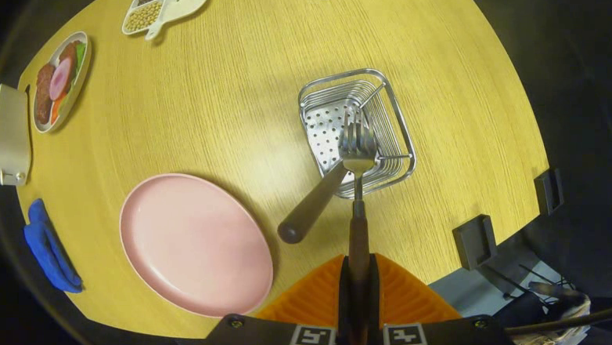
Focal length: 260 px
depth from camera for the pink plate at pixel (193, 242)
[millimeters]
278 millimeters
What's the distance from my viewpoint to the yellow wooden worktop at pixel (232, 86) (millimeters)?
290 millimeters
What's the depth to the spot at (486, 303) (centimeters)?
109.3 centimeters
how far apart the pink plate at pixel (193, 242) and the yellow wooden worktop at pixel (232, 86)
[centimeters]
21.6 centimeters
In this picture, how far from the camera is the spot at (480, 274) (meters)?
1.115 meters
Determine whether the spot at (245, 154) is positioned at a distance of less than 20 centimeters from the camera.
no
